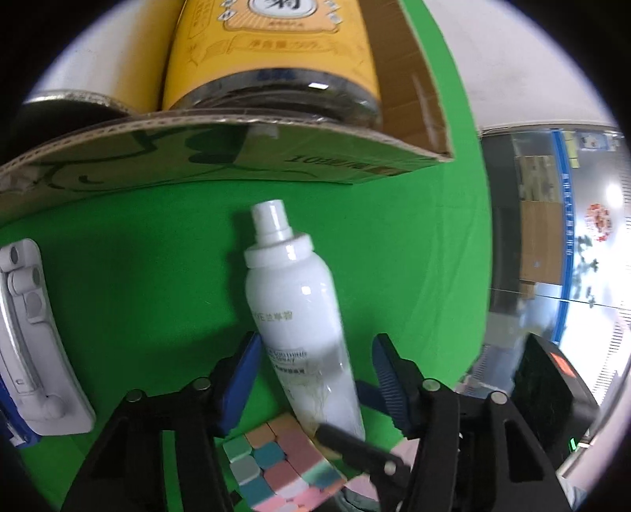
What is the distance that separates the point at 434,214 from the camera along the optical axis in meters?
0.251

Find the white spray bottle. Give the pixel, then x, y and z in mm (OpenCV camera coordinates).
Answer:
[303,335], at (-5, 29, 107)

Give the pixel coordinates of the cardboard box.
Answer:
(221,157)

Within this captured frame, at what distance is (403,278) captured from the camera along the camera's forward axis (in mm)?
224

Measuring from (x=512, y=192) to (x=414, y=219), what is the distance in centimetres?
199.7

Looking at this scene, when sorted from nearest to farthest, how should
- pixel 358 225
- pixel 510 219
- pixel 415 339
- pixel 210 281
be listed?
1. pixel 210 281
2. pixel 358 225
3. pixel 415 339
4. pixel 510 219

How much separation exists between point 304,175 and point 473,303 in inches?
16.10

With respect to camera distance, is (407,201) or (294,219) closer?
(294,219)

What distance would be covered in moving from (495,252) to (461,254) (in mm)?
1896

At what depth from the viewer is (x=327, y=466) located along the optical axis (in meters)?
0.114

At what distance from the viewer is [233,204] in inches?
4.84

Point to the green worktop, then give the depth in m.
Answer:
(414, 256), 0.233 m

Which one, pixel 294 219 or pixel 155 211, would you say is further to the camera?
pixel 294 219

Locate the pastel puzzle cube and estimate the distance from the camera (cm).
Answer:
(284, 468), 11.2 cm

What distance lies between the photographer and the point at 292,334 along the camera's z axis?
10.6cm

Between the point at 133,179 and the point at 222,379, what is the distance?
0.087 meters

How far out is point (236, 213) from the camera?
125 mm

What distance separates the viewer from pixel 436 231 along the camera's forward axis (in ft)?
0.847

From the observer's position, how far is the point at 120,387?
9.2cm

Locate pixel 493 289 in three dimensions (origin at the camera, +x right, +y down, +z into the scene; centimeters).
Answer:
(158.5, 16.0, 173.4)

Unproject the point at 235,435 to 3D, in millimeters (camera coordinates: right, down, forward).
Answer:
(-56, 115, 136)
